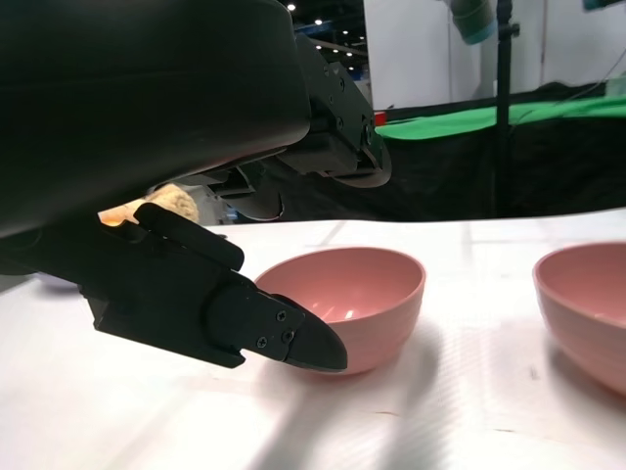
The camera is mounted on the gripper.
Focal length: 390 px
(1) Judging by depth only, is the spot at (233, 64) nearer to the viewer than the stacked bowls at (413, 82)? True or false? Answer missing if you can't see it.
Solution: missing
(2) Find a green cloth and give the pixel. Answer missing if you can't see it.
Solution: (460, 119)
